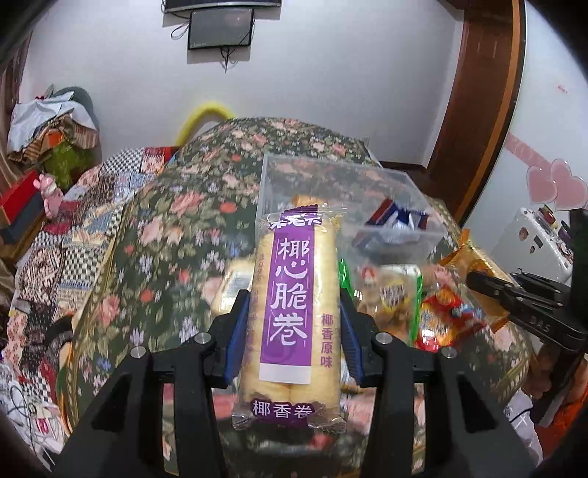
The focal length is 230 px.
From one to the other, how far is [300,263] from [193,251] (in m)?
0.21

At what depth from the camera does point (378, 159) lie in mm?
1974

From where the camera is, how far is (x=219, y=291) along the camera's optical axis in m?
0.21

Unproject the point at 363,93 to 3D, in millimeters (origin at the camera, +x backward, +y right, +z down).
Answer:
(-1464, 543, -1141)

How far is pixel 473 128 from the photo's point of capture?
4.414 ft

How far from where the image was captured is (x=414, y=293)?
19.8 cm

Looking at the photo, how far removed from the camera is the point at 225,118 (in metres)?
1.35

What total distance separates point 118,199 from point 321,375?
0.98 m

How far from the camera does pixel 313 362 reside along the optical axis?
80mm

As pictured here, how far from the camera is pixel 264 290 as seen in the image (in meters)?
0.10

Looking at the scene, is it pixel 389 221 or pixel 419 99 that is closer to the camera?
pixel 389 221

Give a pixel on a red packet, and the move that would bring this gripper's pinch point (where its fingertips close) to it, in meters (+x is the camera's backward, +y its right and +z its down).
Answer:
[445,324], offset (-0.075, 0.175, 0.066)

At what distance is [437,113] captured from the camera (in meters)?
1.70

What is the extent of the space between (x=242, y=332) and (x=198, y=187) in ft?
1.15

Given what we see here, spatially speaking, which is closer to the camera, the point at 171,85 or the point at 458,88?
the point at 171,85

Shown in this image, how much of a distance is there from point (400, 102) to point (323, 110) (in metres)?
0.75

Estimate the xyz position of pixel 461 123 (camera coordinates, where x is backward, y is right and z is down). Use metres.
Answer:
(-1.464, 1.533, -1.051)

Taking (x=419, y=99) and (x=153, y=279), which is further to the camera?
(x=419, y=99)
